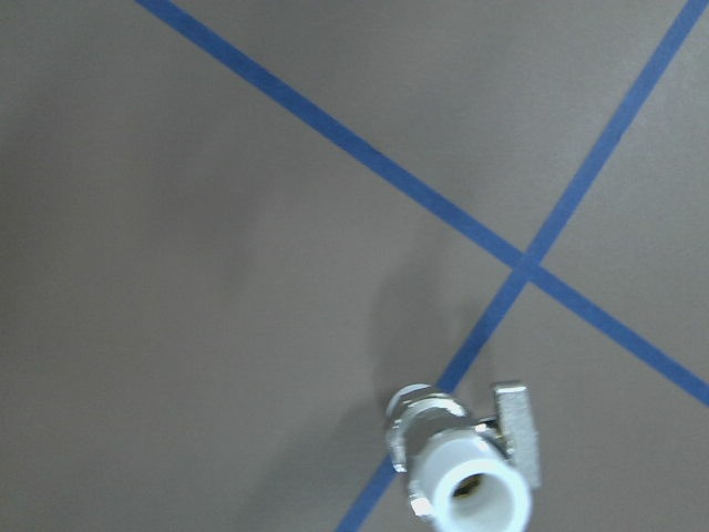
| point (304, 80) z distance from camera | 25.7 cm. |
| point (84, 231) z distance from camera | 25.5 cm. |
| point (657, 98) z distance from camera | 26.6 cm. |
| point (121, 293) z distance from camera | 25.7 cm. |
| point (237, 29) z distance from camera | 25.4 cm. |
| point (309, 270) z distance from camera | 26.1 cm. |
